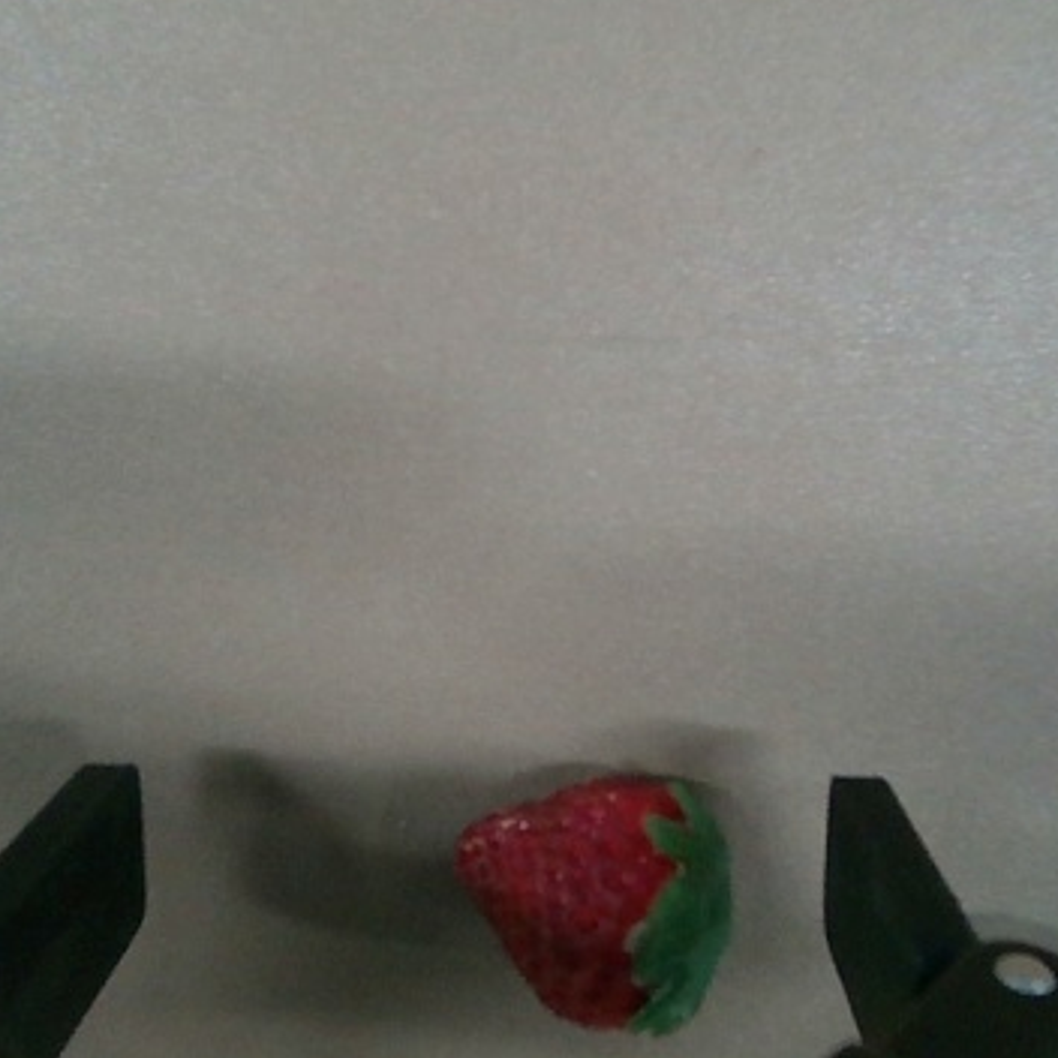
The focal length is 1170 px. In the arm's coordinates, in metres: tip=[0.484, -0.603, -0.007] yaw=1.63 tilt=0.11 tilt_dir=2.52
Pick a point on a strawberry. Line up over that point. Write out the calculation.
Strawberry: at (599, 882)
Where the gripper would land: (486, 841)
Error right in the picture ≈ 0.015 m
Error up in the picture ≈ 0.001 m
Picture right, in the arm's axes = (cos(yaw), sin(yaw)) = (cos(1.63), sin(1.63)) = (-0.059, 0.998)
Picture up, in the arm's axes = (-sin(yaw), cos(yaw)) = (-0.998, -0.059)
Move = error right * picture right + error up * picture up = 0.015 * (-0.059, 0.998) + 0.001 * (-0.998, -0.059) = (-0.002, 0.015) m
Target = tip + move = (0.484, -0.603) + (-0.002, 0.015) = (0.482, -0.588) m
Length of the move = sqrt((-0.002)^2 + 0.015^2) = 0.015 m
Lined up before moving (within 0.02 m)? 0.015 < 0.02, so yes
